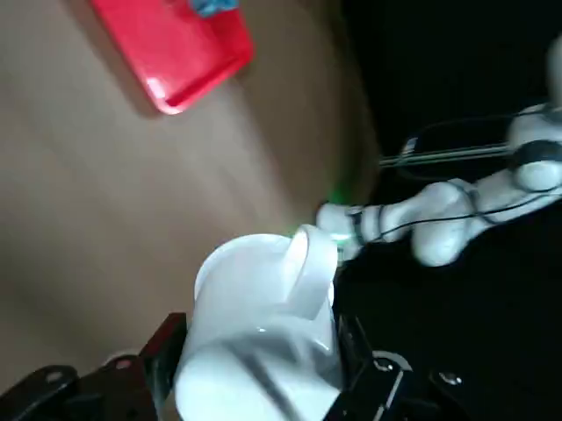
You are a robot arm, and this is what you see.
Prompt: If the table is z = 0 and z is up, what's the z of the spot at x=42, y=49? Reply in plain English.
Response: Relative to the table, the height of the spot at x=42, y=49 is 0.0 cm.

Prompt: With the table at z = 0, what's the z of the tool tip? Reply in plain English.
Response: The tool tip's height over the table is 42.5 cm.

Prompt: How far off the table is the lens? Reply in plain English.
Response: The lens's height over the table is 51.9 cm.

